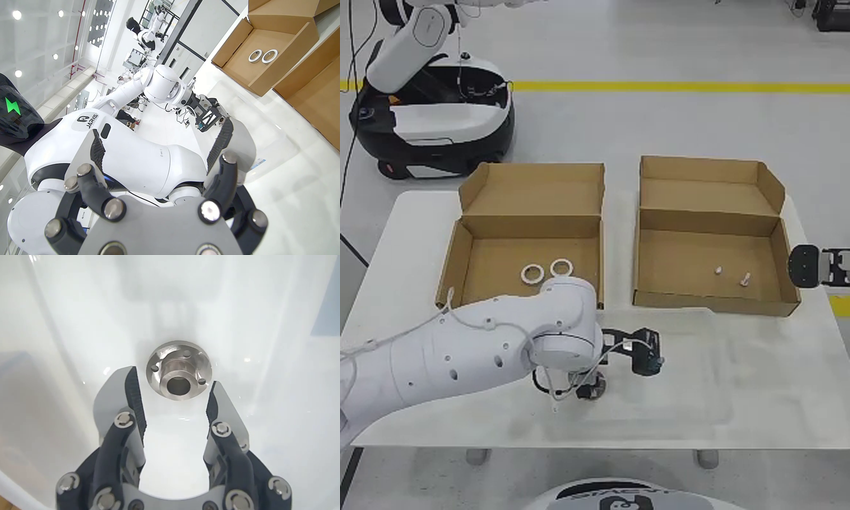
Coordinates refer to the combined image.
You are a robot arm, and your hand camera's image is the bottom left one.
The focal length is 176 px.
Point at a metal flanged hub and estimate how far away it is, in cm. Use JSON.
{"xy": [178, 373], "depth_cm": 12.9}
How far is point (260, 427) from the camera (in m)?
0.193
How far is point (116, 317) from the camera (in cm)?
13.1
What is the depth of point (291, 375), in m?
0.153
